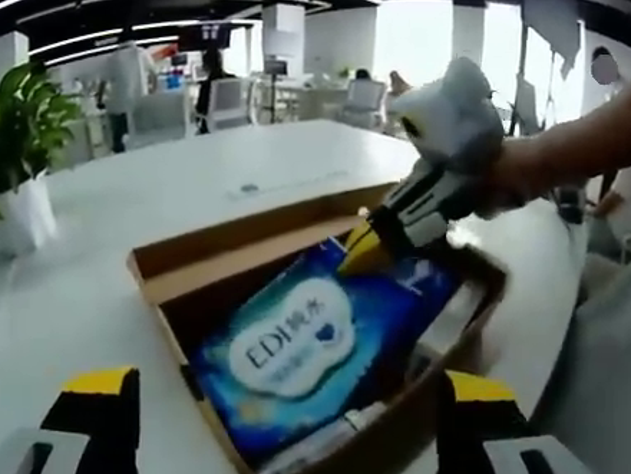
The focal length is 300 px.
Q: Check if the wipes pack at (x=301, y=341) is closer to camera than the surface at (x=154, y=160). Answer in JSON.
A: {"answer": true}
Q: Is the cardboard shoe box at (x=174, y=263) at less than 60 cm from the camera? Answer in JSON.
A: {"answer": true}
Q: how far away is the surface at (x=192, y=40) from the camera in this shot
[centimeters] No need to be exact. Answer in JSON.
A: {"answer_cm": 247}
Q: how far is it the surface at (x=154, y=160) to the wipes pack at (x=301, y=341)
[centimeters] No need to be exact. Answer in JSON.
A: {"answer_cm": 79}
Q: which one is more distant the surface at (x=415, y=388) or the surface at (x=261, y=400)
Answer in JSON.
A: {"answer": "surface at (x=261, y=400)"}
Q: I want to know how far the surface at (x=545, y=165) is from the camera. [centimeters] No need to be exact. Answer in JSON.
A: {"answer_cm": 21}
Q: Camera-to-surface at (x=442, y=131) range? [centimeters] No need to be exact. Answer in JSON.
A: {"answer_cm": 20}
